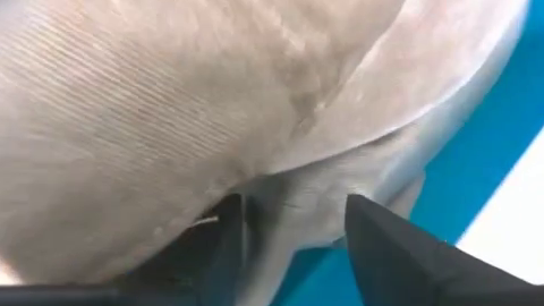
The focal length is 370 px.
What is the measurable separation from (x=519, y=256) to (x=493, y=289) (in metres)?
0.163

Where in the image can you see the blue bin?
[537, 88]

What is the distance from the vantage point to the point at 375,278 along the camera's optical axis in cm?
8.6

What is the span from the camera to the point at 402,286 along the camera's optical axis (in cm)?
7.4

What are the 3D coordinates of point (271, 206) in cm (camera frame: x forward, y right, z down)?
(12.6, 0.0, 1.8)

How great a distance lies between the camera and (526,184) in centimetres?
19.9

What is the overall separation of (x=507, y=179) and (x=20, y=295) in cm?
22.1

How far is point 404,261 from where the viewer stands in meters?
0.073

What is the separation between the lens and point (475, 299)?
0.181ft

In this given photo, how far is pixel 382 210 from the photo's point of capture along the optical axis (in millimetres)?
94

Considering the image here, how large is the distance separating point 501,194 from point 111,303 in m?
0.210

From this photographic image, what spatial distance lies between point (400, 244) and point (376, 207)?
0.83 inches

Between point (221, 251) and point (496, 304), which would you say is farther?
point (221, 251)

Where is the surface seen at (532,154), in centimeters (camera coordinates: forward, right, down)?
(20.3, 14.3, 0.1)

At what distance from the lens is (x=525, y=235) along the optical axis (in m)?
0.193

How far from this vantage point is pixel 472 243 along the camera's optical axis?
18.6 cm
